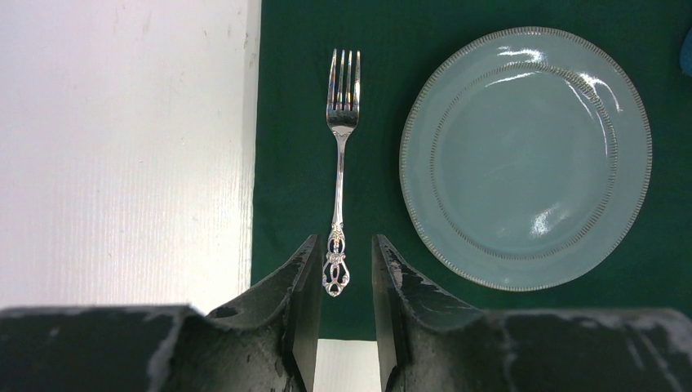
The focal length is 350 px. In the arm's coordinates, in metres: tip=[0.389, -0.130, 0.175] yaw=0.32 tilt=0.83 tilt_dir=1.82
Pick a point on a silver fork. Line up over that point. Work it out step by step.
Silver fork: pixel (342, 110)
Going straight down, the gripper lands at: (334, 209)
Gap right in the picture ≈ 0.006 m
Gap up in the picture ≈ 0.083 m
Picture right, in the arm's axes = (cos(yaw), sin(yaw)) = (cos(0.32), sin(0.32)) = (0.949, 0.315)
Picture up, in the arm's axes = (-sin(yaw), cos(yaw)) = (-0.315, 0.949)
Move = gap right × picture right + gap up × picture up = 0.006 × (0.949, 0.315) + 0.083 × (-0.315, 0.949) = (-0.020, 0.081) m
Goal = tip + move = (0.389, -0.130) + (-0.020, 0.081) = (0.369, -0.049) m
Distance to move = √((-0.020)² + 0.081²) = 0.083 m
Lined up before moving (within 0.02 m)? 0.083 ≥ 0.02, so no
